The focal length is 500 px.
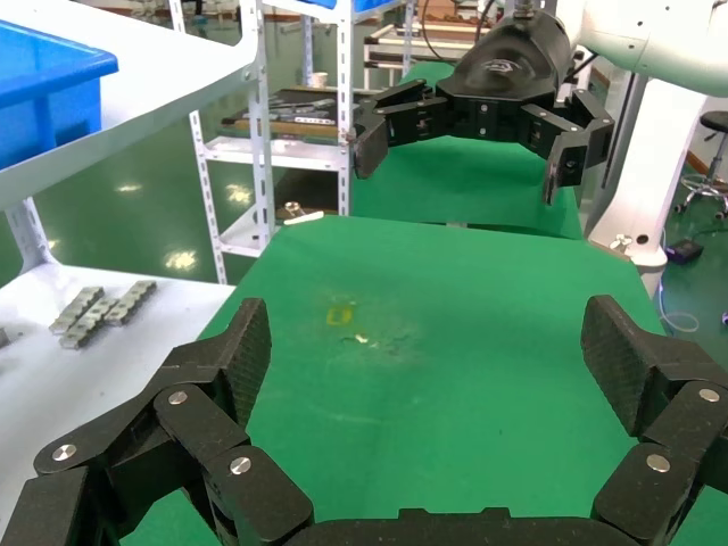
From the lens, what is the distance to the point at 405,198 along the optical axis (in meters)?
1.335

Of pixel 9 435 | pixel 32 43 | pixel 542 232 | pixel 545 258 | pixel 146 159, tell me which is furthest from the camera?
pixel 146 159

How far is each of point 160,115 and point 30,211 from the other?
55.7cm

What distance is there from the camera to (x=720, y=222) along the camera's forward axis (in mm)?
2947

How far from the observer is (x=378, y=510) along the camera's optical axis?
16.76 inches

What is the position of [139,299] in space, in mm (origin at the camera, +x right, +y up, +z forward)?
(-376, -45, 852)

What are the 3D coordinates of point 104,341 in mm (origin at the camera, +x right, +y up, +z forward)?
(-396, -106, 775)

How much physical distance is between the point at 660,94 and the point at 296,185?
5.831 feet

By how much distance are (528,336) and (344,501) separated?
32.7 cm

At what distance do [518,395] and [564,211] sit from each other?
82.0 cm

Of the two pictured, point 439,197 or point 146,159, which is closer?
point 439,197

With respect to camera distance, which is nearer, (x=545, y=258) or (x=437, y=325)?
(x=437, y=325)

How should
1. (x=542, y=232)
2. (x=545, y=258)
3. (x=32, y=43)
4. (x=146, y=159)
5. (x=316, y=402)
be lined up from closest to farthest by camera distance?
(x=32, y=43) → (x=316, y=402) → (x=545, y=258) → (x=542, y=232) → (x=146, y=159)

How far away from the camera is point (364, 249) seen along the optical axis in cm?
80.3

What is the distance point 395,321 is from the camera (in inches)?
25.54

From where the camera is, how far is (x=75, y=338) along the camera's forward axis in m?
0.760

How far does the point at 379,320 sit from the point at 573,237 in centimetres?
79.7

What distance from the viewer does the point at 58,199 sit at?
8.946 feet

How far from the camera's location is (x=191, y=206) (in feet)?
8.803

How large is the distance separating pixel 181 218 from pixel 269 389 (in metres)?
2.198

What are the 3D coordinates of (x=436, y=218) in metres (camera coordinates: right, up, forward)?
(0.200, 0.148, 1.354)

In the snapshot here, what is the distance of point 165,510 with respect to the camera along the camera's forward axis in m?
0.426

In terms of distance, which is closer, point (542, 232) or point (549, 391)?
point (549, 391)
